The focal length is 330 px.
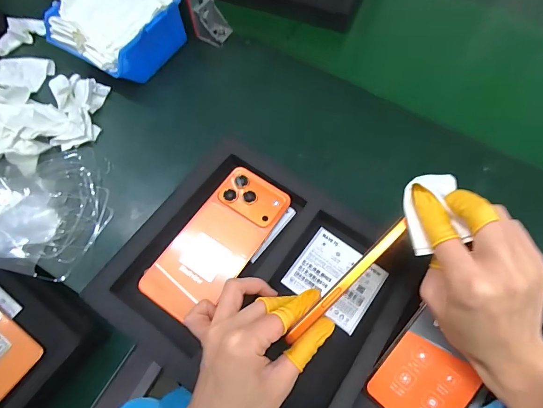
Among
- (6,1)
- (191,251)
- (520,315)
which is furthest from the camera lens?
(6,1)

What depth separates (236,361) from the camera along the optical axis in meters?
0.22

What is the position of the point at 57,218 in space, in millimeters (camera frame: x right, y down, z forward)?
(-229, 17, 373)

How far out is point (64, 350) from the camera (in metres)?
0.46

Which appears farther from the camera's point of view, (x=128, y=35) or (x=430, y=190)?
(x=128, y=35)

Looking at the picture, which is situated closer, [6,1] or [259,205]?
[259,205]

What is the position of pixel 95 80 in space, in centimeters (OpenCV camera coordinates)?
(-22.6, -16.0, 44.7)

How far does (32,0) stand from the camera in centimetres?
50.5

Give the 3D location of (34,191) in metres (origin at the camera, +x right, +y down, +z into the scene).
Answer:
(-0.259, -0.013, 0.382)

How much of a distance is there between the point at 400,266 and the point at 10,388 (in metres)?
0.51

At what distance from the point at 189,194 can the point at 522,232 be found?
0.30m

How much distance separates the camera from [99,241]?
1.205ft

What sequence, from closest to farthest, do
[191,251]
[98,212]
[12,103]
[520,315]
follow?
1. [520,315]
2. [191,251]
3. [98,212]
4. [12,103]

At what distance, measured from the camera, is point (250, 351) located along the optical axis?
8.85 inches

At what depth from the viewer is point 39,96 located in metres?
0.44

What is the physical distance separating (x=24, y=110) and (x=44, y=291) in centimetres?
24.2

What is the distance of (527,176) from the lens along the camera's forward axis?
36.7 centimetres

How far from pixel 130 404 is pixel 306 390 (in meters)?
0.15

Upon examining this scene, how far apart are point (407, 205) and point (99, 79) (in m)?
0.42

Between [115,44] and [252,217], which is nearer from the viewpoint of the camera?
[252,217]

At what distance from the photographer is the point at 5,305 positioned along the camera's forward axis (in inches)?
19.56

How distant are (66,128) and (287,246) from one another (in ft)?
0.99

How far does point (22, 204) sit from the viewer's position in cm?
37.8
